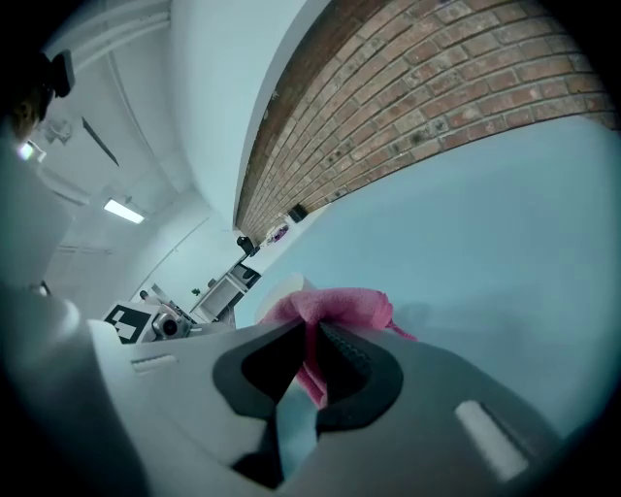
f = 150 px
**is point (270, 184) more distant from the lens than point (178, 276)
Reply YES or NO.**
NO

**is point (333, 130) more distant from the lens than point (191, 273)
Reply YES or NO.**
NO

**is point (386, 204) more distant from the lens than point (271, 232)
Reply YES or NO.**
NO

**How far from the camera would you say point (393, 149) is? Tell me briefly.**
Roughly 43.9 centimeters.

